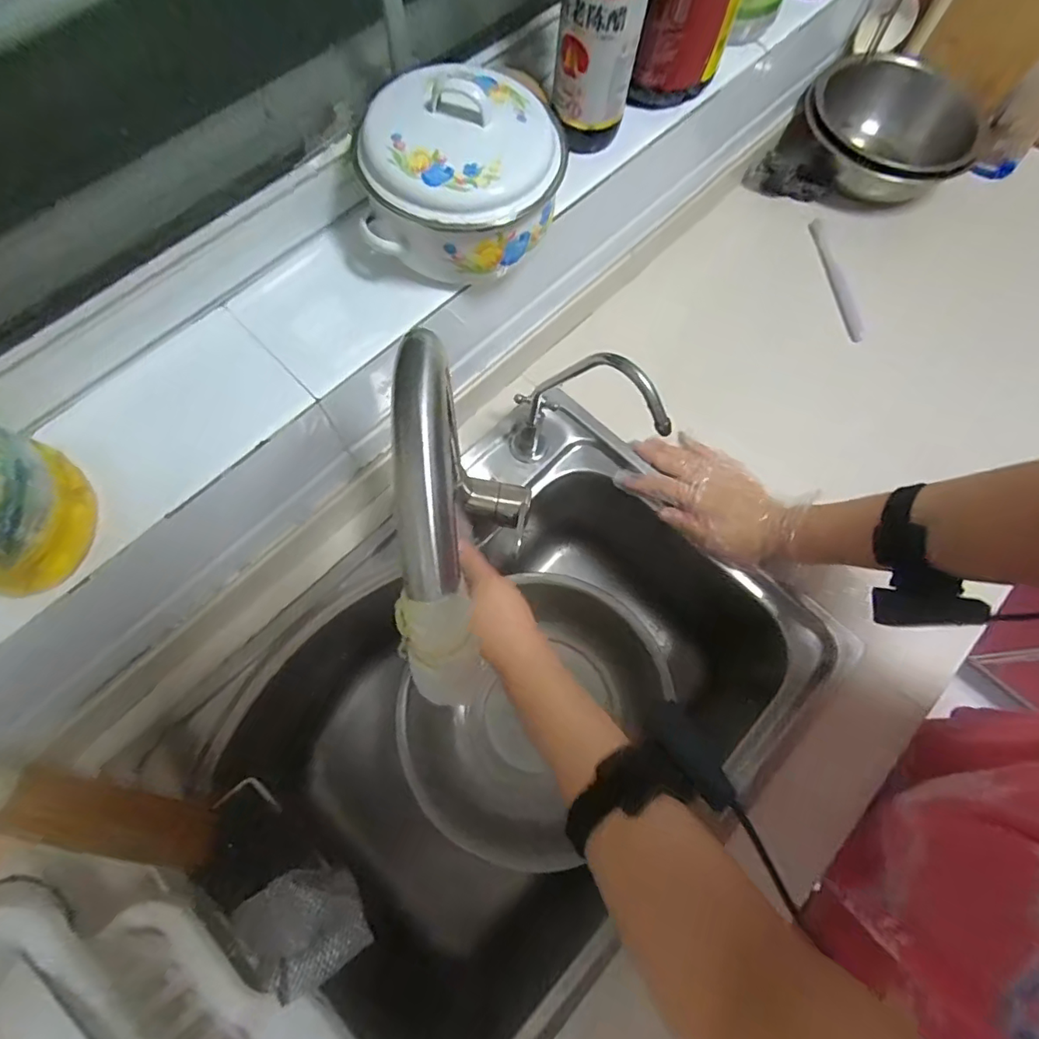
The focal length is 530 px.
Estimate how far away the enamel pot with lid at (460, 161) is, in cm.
41.1
